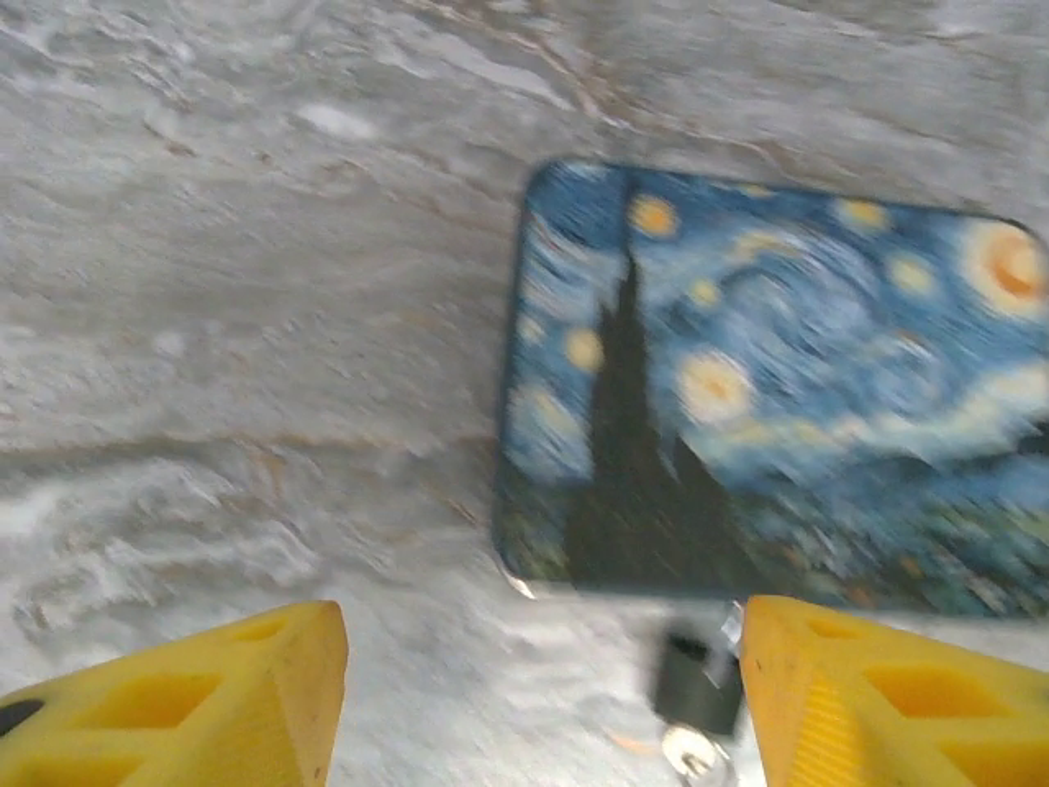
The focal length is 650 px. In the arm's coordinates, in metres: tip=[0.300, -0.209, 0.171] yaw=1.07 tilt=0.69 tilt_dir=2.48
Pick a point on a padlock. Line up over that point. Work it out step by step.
Padlock: pixel (702, 686)
Where the gripper would land: (488, 582)
Offset right in the picture ≈ 0.076 m
Offset up in the picture ≈ -0.036 m
Picture right, in the arm's axes = (cos(yaw), sin(yaw)) = (cos(1.07), sin(1.07)) = (0.480, 0.877)
Picture up, in the arm's axes = (-sin(yaw), cos(yaw)) = (-0.877, 0.480)
Move = offset right × picture right + offset up × picture up = 0.076 × (0.480, 0.877) + (-0.036) × (-0.877, 0.480) = (0.068, 0.049) m
Goal = tip + move = (0.300, -0.209) + (0.068, 0.049) = (0.368, -0.160) m
Distance to move = √(0.068² + 0.049²) = 0.084 m
Already lined up (within 0.02 m)? 0.084 ≥ 0.02, so no
